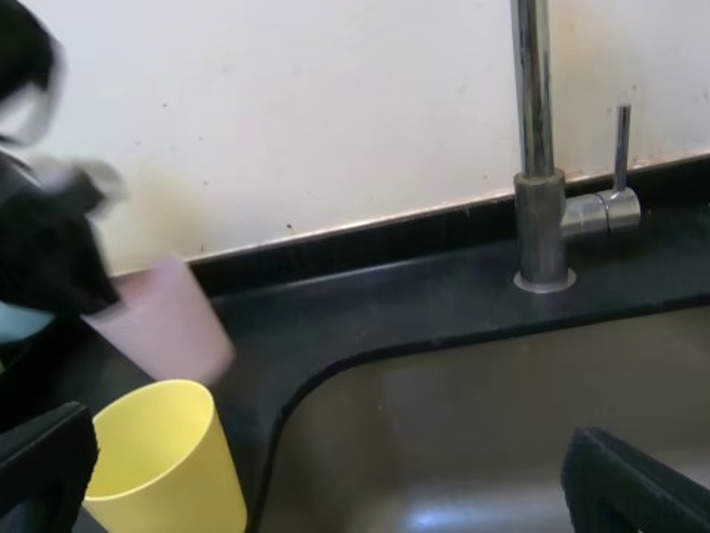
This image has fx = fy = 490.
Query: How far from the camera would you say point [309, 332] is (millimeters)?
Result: 416 mm
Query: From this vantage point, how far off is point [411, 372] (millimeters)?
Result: 379 mm
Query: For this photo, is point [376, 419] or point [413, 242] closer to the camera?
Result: Point [376, 419]
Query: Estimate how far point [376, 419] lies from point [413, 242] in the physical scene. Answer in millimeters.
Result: 178 mm
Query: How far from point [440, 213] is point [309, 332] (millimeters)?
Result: 171 mm
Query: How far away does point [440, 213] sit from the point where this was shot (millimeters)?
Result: 472 mm
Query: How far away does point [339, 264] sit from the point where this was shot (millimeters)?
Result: 493 mm
